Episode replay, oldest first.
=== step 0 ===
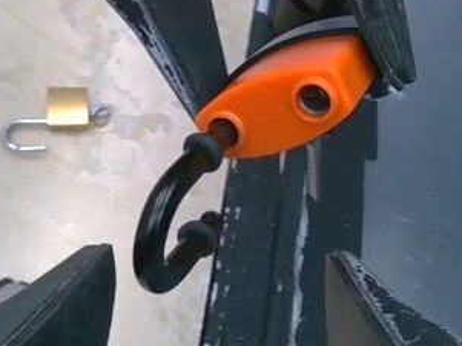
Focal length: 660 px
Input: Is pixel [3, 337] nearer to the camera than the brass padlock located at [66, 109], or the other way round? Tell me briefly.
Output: Pixel [3, 337], it seems.
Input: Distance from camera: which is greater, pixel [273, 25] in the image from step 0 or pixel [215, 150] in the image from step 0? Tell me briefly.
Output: Farther: pixel [273, 25] in the image from step 0
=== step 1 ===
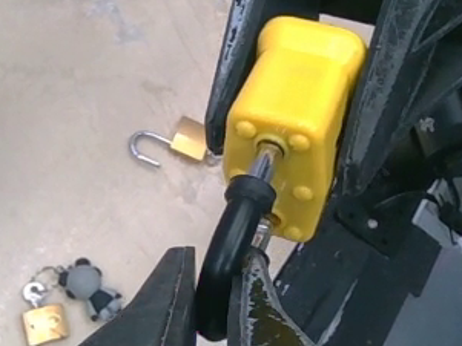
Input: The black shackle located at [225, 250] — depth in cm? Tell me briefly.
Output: Close to 13 cm.
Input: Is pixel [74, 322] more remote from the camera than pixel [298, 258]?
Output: Nope.
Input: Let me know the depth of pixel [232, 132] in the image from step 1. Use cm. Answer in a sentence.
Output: It's roughly 15 cm from the lens.
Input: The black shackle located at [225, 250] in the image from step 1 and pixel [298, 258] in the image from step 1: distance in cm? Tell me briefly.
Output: Roughly 48 cm.
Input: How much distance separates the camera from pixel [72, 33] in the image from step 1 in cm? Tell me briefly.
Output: 61 cm or so.
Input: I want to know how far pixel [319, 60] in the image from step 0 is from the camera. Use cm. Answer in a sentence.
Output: It's about 16 cm away.
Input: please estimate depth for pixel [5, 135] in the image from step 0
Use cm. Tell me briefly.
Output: 51 cm or so.
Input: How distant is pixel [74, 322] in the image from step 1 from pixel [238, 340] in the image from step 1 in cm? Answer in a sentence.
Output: I'd say 45 cm.
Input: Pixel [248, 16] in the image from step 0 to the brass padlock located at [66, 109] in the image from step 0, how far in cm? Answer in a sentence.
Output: I'd say 21 cm.
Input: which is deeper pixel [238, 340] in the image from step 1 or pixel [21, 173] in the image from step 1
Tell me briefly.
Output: Pixel [21, 173] in the image from step 1, by depth.
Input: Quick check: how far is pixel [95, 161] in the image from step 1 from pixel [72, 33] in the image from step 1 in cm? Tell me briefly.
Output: Approximately 13 cm.
